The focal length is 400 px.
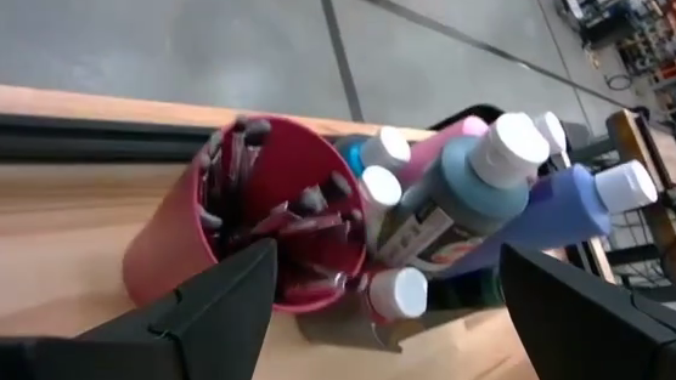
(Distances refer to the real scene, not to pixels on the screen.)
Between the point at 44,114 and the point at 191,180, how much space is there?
14.0cm

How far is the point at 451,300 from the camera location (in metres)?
0.33

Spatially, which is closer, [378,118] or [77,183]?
[77,183]

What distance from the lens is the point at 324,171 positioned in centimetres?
17.8

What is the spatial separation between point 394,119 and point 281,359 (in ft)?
5.86

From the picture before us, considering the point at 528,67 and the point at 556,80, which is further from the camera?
the point at 556,80

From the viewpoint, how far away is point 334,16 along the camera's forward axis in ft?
6.30

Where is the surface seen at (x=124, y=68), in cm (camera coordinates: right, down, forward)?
(-62.3, -35.5, 116.6)

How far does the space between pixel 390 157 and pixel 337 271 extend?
0.10 metres

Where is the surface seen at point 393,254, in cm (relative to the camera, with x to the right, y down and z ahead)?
(3.2, 3.8, 22.8)

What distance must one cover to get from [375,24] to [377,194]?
2.11 m

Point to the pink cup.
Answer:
[251,220]

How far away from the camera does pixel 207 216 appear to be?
140 millimetres

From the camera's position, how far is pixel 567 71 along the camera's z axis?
440.3 cm

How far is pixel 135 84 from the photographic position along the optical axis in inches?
46.14

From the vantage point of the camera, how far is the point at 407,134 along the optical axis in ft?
1.41

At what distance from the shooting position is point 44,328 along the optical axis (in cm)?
19.2

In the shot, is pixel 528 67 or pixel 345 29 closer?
pixel 345 29
